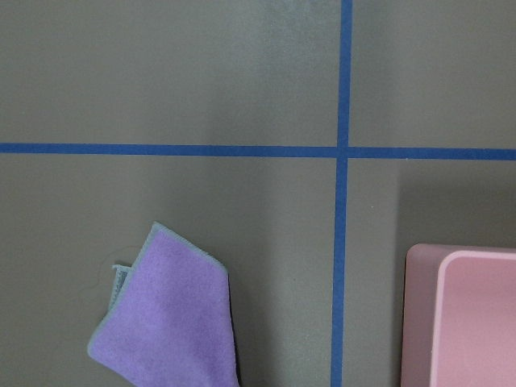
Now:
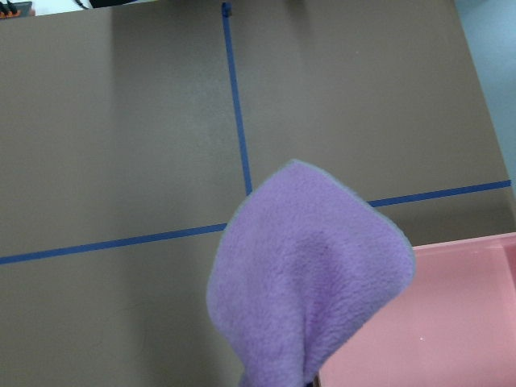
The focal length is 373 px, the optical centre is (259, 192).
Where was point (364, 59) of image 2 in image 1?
out of view
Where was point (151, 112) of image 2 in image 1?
out of view
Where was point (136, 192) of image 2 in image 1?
[165, 74]
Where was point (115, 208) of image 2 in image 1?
[132, 95]
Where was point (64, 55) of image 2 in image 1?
out of view
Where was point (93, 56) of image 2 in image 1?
out of view
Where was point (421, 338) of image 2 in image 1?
out of view
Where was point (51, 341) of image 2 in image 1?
[31, 270]
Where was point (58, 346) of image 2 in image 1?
[40, 278]
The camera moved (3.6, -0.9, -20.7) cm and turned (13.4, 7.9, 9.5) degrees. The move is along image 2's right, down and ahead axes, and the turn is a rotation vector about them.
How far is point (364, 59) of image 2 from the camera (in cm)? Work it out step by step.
Same point in image 1: out of view, so can't triangulate
Depth ≈ 61.4 cm
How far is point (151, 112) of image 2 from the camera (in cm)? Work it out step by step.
Same point in image 1: out of view, so can't triangulate
Depth ≈ 59.0 cm
